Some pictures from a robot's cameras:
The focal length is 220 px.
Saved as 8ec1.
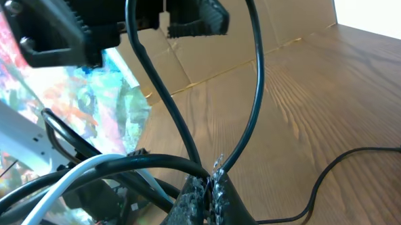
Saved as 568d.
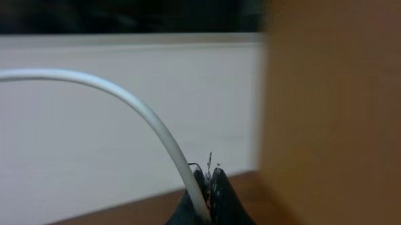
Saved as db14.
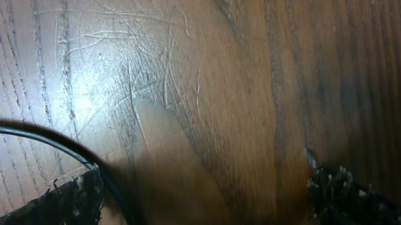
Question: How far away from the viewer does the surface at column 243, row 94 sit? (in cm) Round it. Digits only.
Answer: 9

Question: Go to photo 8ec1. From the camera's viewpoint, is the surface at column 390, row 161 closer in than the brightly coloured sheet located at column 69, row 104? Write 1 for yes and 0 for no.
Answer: 1

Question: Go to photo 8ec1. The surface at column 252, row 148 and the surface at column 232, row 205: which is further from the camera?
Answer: surface at column 252, row 148

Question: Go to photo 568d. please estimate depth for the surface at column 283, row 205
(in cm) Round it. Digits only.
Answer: 53

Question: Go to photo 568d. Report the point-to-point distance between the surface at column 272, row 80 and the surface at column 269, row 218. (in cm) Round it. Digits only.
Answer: 32

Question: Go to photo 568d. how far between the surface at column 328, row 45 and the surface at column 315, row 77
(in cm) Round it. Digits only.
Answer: 6

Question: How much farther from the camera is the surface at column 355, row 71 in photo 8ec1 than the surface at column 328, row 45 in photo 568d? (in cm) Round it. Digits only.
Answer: 15

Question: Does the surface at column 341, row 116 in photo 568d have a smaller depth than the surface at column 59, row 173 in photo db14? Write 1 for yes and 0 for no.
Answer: 0

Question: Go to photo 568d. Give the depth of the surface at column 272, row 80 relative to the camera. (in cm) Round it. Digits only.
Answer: 52

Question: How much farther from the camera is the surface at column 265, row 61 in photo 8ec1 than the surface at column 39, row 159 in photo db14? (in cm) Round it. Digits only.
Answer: 70

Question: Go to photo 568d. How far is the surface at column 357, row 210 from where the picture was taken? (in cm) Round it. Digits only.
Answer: 37

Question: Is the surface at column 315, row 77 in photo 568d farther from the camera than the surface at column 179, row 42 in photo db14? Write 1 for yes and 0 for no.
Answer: 1

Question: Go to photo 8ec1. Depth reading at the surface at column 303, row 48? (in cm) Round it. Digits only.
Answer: 75

